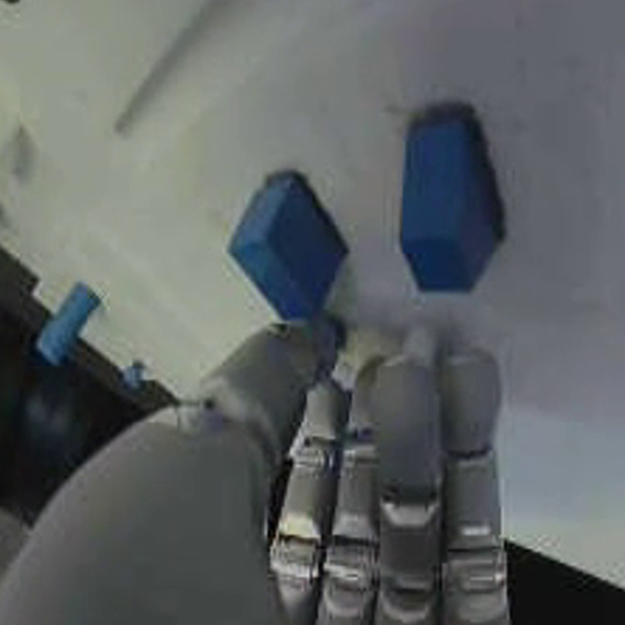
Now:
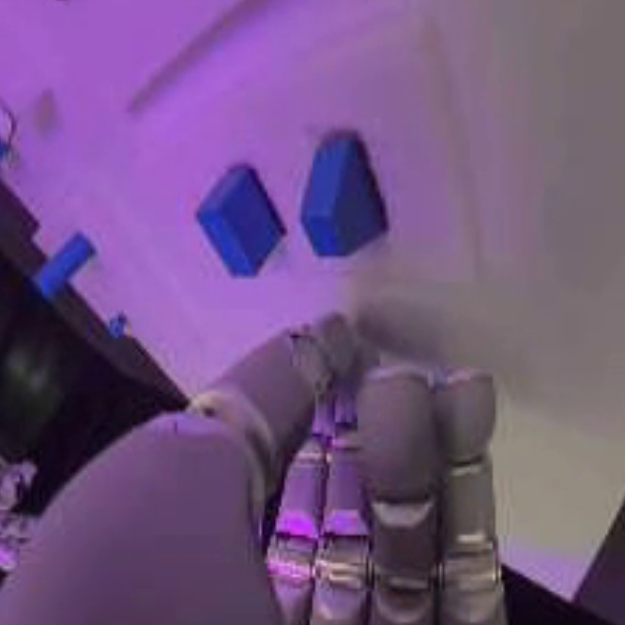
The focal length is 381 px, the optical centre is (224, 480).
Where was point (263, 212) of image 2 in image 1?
[319, 231]
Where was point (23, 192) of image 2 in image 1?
[15, 248]
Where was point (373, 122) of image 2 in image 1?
[487, 91]
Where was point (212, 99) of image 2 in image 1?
[236, 89]
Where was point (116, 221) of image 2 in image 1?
[121, 265]
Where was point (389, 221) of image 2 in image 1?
[506, 228]
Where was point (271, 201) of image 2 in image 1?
[329, 214]
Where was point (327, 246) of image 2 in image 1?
[439, 278]
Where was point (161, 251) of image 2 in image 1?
[178, 292]
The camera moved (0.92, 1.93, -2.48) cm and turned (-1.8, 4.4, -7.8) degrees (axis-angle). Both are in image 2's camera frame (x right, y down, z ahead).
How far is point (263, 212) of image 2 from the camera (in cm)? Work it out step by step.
Same point in image 1: (319, 231)
Lens distortion: too large to triangulate
Depth ~ 9.7 cm
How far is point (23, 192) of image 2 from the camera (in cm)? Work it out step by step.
Same point in image 1: (15, 248)
Lens distortion: too large to triangulate
Depth ~ 23.9 cm
